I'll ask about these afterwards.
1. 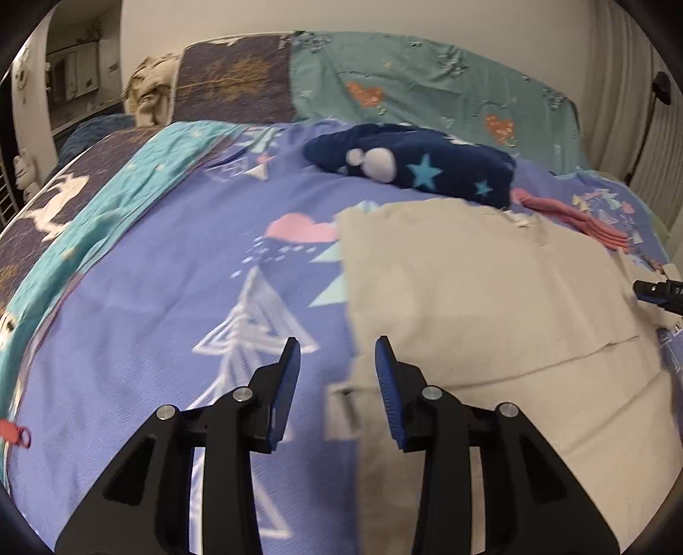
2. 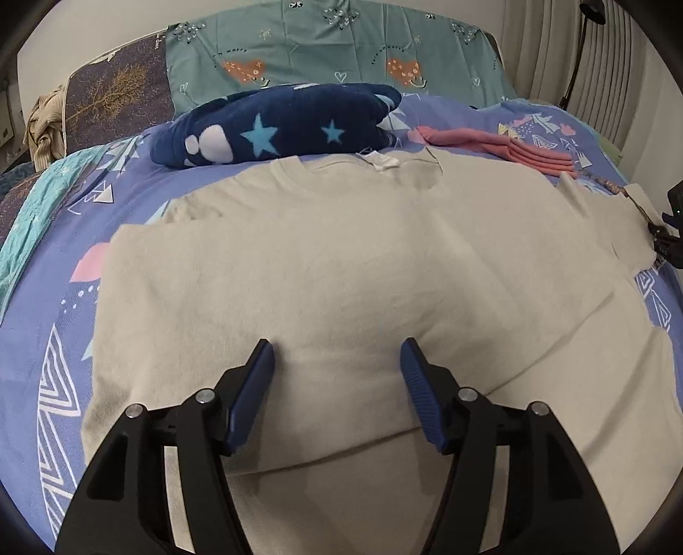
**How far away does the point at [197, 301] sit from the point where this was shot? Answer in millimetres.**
126

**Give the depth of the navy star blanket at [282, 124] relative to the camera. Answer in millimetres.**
259

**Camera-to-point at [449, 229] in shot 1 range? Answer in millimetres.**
266

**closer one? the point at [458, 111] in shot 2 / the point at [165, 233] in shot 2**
point at [165, 233] in shot 2

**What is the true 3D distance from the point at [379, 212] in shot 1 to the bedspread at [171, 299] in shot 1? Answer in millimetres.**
227

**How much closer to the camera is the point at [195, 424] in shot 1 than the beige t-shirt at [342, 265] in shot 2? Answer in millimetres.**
78

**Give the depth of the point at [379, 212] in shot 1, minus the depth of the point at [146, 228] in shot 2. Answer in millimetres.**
112

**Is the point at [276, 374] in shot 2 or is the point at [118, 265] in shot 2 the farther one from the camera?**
point at [118, 265] in shot 2

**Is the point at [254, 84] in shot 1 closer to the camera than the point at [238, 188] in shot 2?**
nope

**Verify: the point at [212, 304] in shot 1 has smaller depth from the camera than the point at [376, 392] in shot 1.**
nope

